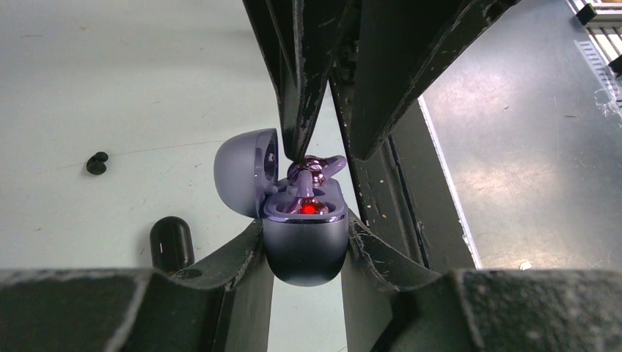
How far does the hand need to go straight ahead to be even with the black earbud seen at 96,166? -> 15.2 cm.
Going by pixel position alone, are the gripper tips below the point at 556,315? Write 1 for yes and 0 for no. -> 0.
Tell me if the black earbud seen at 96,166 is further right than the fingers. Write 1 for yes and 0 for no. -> 0
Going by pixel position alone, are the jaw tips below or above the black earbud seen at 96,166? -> Below.
